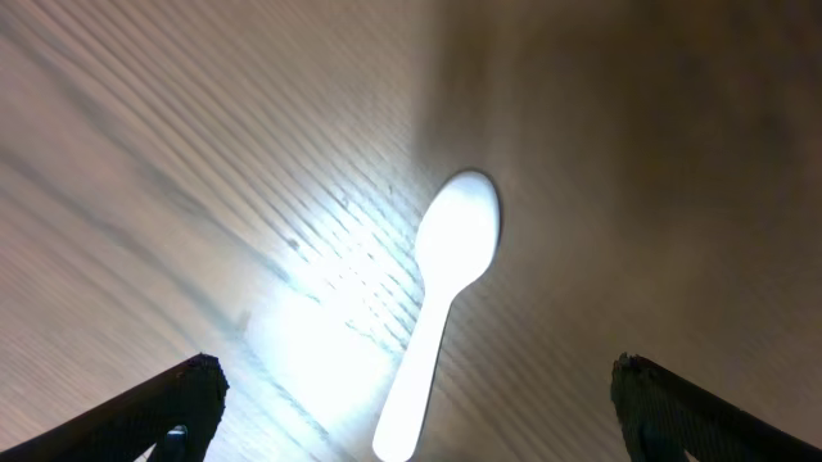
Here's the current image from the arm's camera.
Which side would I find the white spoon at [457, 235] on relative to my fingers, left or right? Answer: right
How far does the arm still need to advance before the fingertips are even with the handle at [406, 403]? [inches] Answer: 3.2
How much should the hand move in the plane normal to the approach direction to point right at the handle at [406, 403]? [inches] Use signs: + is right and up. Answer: (-0.1, -4.0)
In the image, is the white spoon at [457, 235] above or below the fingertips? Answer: above
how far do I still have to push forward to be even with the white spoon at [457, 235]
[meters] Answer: 0.091
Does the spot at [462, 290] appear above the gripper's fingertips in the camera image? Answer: yes
